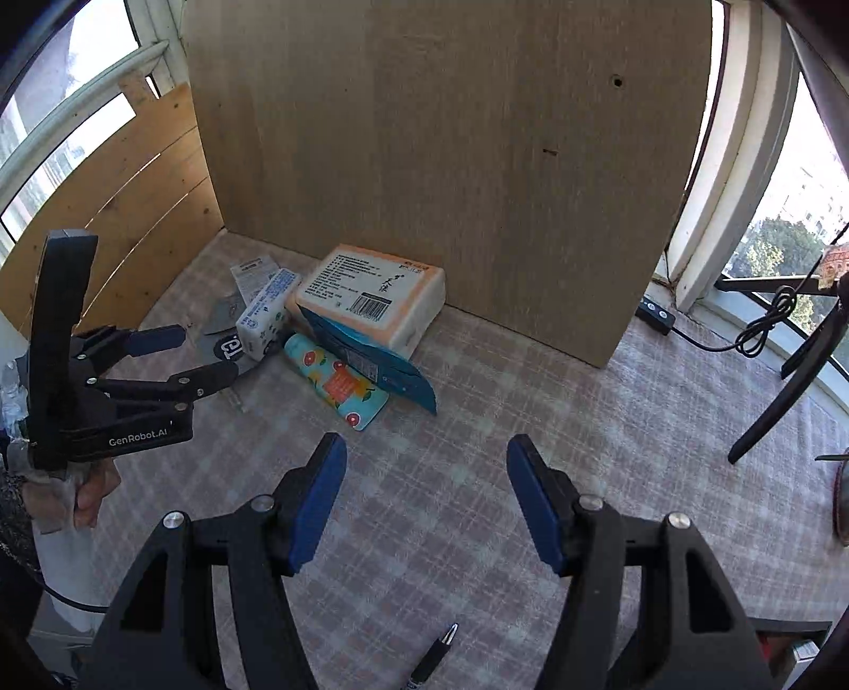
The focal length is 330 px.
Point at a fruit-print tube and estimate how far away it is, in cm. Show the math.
Position in the image: (337, 385)
Edges: (320, 396), (343, 363)
Apparent size = √((343 - 320)² + (396 - 363)²) = 40 px
True size ≈ 3.2 cm
Depth = focal length × true size / apparent size = 330 × 3.2 / 40 = 26.4 cm
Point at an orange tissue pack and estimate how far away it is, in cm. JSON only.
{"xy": [372, 292], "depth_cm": 24.6}
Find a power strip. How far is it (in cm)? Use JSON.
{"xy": [656, 313], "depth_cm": 24.2}
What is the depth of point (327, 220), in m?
0.294
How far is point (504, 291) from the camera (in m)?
0.243
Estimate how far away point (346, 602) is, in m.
0.172
